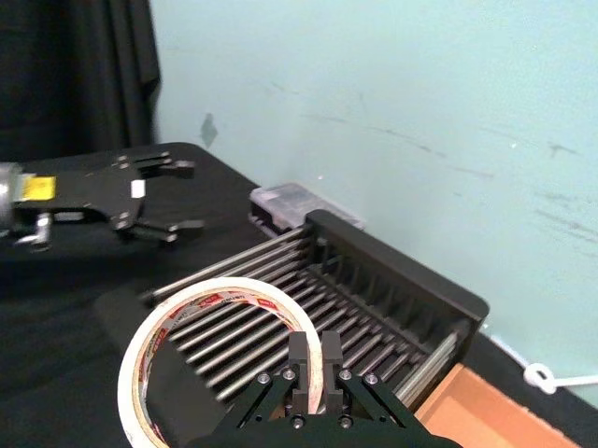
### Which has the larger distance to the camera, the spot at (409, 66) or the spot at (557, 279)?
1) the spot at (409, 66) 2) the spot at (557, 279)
1) the spot at (409, 66)

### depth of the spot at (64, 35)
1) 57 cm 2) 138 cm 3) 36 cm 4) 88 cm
4) 88 cm

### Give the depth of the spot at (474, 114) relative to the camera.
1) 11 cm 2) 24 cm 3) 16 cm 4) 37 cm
4) 37 cm

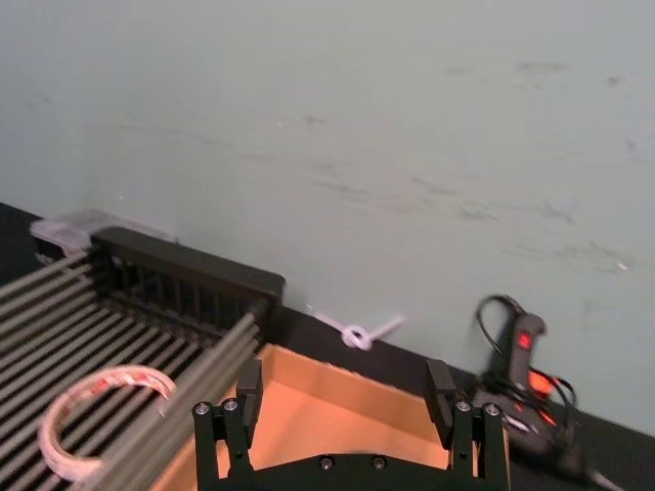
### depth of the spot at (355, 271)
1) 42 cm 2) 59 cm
1) 42 cm

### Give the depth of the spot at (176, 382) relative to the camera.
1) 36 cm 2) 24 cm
1) 36 cm

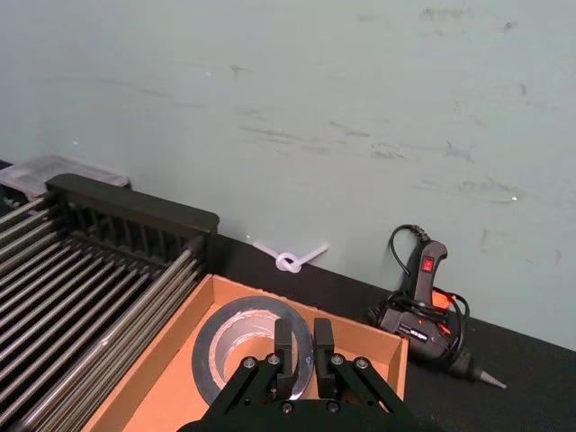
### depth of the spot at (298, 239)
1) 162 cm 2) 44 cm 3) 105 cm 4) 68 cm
2) 44 cm

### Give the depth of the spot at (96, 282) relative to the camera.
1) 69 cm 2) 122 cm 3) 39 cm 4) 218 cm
3) 39 cm

